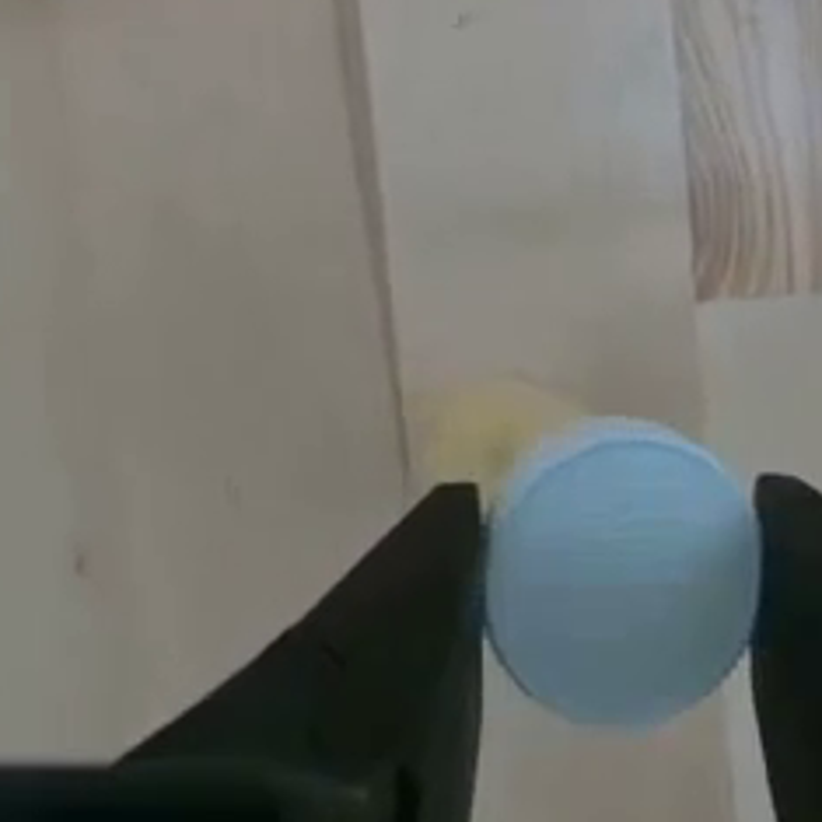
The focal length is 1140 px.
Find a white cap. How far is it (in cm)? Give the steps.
Pixel: (617, 575)
Opposite edges: (613, 725), (633, 422)
Apparent size = sqrt((633 - 613)**2 + (725 - 422)**2) = 304 px
Actual size ~ 2.7 cm
Depth = focal length * actual size / apparent size = 1140 * 2.7 / 304 = 10.1 cm
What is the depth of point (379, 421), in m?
0.166
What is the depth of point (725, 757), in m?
0.170
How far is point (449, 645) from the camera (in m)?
0.087
